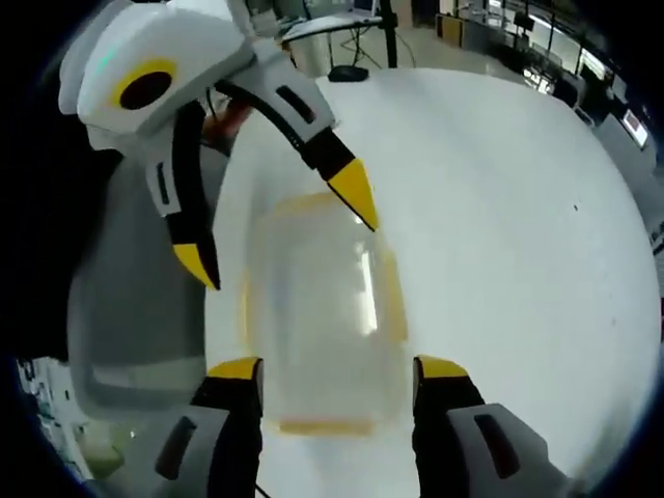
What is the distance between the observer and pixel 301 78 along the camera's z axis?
0.08m

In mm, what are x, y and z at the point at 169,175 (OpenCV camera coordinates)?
(-102, -49, 101)

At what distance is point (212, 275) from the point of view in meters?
0.15

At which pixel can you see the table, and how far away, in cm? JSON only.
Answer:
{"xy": [508, 229], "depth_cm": 20.5}

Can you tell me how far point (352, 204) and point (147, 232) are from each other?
28.3cm

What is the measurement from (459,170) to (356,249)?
0.18 metres

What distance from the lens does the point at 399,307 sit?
7.86 inches

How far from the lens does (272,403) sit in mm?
182

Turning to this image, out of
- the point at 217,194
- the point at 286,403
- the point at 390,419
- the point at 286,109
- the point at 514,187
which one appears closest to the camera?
the point at 286,109

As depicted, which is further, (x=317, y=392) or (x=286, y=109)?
(x=317, y=392)

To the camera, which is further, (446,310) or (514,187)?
(514,187)

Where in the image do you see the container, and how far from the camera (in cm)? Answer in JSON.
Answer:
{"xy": [322, 311], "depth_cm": 21.2}

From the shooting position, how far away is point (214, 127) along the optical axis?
121mm

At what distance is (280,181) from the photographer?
28.9 centimetres

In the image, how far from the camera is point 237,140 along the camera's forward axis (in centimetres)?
36.4

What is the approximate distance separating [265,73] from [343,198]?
8.2 centimetres

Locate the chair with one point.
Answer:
(130,301)

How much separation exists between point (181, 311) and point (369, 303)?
24.5cm

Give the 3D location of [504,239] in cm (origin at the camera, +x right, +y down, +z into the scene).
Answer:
(20.0, -1.9, 20.2)

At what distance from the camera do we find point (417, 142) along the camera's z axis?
0.28 meters
